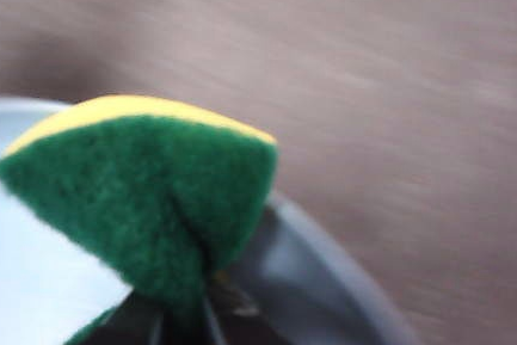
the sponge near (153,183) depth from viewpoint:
11.1 cm
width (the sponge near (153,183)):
5.0 cm
